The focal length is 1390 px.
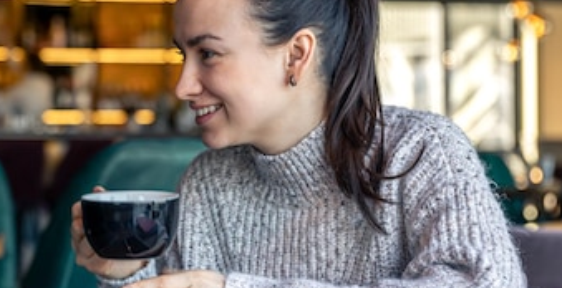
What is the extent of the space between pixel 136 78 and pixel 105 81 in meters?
0.24

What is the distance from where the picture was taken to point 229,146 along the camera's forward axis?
5.55 ft

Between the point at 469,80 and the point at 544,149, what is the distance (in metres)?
1.38

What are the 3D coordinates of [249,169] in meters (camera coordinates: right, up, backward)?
(-0.04, -0.03, -1.69)

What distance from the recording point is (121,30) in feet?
34.5

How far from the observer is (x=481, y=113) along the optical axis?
18.2 metres

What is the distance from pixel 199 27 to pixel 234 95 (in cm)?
8

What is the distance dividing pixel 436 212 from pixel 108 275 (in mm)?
360

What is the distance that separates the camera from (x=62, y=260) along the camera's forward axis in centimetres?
231

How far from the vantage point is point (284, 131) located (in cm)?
159

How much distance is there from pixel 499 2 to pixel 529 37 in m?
0.74

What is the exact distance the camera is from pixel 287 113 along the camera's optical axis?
5.20 feet

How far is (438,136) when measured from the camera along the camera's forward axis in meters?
1.56

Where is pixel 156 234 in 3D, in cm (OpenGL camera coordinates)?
(-12, -9, -133)

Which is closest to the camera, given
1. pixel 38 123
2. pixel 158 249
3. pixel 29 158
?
pixel 158 249

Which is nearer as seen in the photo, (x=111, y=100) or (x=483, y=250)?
(x=483, y=250)

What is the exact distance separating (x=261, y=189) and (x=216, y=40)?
0.22 metres

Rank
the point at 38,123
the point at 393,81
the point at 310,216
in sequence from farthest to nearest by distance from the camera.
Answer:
the point at 393,81 → the point at 38,123 → the point at 310,216

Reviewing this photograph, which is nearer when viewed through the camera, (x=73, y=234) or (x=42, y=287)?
(x=73, y=234)

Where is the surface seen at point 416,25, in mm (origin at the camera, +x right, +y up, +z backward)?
(1749, 1528, -18040)

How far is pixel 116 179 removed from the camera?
97.2 inches

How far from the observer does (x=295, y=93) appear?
1581 mm

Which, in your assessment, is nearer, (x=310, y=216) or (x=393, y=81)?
(x=310, y=216)
